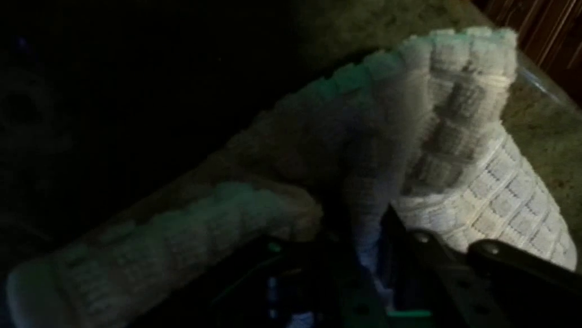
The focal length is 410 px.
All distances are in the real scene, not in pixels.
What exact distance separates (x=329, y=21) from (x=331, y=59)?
0.58 inches

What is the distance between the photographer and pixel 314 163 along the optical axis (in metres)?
0.147

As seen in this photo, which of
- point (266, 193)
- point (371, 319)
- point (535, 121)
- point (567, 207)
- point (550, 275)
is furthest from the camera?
point (567, 207)

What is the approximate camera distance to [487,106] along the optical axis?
0.137m

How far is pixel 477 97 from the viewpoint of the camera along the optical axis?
0.446ft

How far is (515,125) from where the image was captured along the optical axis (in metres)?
0.232

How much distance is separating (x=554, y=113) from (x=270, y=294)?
0.209 m

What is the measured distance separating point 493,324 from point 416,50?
0.084 metres

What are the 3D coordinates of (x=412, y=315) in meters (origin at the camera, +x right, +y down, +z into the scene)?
(0.028, 0.035, 0.096)

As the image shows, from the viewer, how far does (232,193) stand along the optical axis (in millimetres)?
134

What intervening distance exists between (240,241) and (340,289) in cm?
4.2

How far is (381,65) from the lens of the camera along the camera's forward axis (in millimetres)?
135

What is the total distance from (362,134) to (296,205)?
0.105ft

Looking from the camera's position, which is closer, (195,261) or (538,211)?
(195,261)

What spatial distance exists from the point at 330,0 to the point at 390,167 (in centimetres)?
7.3

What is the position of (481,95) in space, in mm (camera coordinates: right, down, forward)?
(61, -22, 136)

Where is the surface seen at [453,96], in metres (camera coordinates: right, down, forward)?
(0.053, -0.022, 0.138)

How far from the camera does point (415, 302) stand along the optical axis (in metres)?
0.110

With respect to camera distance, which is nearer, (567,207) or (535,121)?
(535,121)

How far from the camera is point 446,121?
141 millimetres

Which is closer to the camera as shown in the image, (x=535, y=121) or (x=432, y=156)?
(x=432, y=156)

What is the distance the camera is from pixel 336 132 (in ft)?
0.461

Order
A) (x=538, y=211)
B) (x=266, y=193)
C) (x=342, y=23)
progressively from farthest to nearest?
(x=538, y=211), (x=342, y=23), (x=266, y=193)
